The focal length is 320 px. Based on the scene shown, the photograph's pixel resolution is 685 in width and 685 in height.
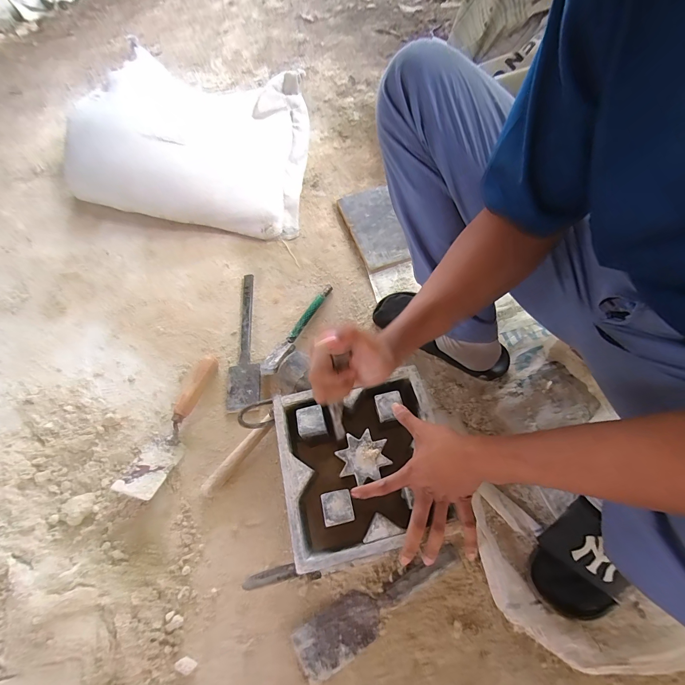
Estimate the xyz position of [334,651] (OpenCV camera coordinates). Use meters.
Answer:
(-0.012, 0.444, 0.459)

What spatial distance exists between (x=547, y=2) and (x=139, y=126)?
0.973m

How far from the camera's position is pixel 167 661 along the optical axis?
1.527ft

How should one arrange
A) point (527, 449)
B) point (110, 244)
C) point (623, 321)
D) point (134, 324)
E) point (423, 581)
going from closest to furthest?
point (527, 449), point (623, 321), point (423, 581), point (134, 324), point (110, 244)

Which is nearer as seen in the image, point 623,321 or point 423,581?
point 623,321

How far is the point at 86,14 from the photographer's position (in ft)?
5.207

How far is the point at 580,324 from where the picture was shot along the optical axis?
433 millimetres

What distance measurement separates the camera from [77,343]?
2.325 feet

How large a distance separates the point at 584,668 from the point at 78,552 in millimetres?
769

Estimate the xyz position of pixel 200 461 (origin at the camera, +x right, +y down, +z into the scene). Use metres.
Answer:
(-0.261, 0.218, 0.588)

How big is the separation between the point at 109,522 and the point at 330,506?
1.364 ft

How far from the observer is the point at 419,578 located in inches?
18.52

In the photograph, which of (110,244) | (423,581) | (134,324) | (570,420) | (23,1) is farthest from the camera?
(23,1)

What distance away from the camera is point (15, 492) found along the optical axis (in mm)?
546

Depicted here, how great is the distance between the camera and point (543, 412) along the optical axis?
1.954 ft

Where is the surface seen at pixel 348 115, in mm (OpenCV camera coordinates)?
(20, -755, 1062)

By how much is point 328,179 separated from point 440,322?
731mm

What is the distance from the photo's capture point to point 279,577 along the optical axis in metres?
0.425

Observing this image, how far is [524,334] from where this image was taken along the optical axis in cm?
65.4

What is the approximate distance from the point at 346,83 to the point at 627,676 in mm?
1621

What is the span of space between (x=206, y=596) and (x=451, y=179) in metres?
0.726

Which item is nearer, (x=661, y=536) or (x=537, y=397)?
(x=661, y=536)

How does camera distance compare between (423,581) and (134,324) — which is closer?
(423,581)
